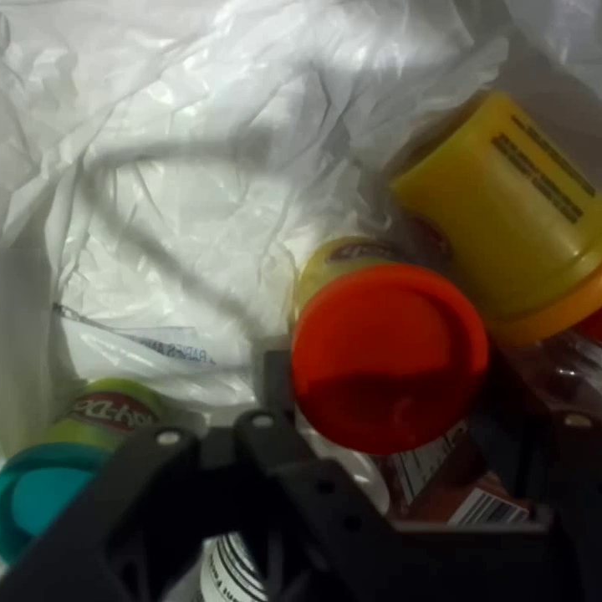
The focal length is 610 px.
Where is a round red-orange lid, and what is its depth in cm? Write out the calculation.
Position in the image: (390, 356)
Edges: (353, 271), (422, 444)
Size in the image = sqrt((422 - 353)**2 + (444 - 271)**2) = 186 px
Physical size ~ 4.9 cm
Depth = focal length * physical size / size in the image = 610 * 4.9 / 186 = 16.1 cm
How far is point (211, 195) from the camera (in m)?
0.188
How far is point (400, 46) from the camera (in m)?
0.170
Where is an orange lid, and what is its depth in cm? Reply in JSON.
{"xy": [588, 293], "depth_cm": 15.0}
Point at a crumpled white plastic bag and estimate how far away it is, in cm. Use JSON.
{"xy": [202, 99], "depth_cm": 17.8}
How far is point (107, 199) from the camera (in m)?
0.191
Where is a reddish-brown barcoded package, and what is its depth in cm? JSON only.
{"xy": [455, 484], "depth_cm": 18.5}
